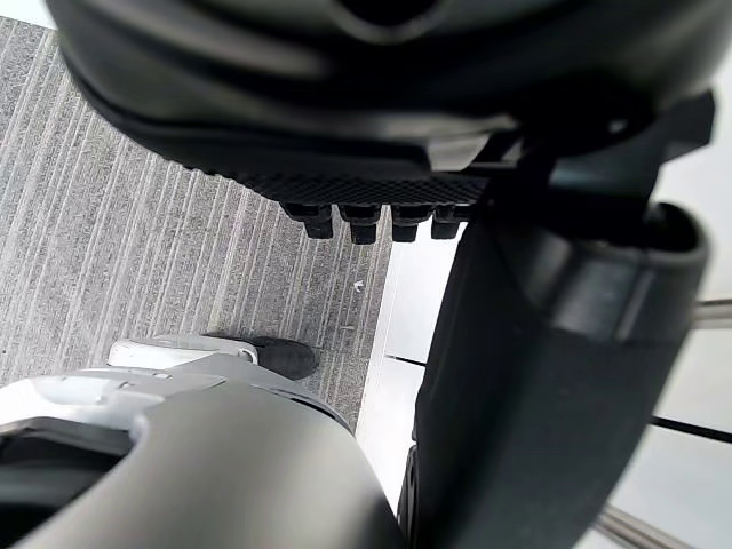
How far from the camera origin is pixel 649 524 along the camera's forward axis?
0.358 feet

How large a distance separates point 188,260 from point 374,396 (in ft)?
1.174

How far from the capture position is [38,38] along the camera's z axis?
1.634ft

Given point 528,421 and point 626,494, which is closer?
point 528,421

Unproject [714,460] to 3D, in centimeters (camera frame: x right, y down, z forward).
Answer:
(9.9, 5.0, 10.0)

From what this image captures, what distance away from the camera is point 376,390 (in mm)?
503

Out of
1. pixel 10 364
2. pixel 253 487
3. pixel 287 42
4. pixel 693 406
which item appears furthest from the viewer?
pixel 10 364

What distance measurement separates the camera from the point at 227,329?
537 mm

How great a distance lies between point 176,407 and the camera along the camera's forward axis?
87 millimetres

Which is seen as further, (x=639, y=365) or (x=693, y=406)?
(x=693, y=406)

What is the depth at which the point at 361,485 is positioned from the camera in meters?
0.074

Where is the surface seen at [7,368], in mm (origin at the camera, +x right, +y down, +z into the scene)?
(-535, 110, 473)

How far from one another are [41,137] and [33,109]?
0.046m

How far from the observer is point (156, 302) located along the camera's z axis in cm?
51.8

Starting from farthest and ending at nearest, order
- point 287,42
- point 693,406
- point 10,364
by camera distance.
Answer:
point 10,364, point 693,406, point 287,42

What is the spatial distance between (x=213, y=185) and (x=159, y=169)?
0.080 metres

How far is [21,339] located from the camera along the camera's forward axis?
47.9 cm

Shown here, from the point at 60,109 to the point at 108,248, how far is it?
0.223 metres

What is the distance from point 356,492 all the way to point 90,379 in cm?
13.7

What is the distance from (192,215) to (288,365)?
0.281m

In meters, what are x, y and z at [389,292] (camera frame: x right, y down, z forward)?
(0.012, 0.000, 0.556)

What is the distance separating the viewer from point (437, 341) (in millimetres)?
66

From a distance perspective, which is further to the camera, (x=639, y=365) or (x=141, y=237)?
(x=141, y=237)
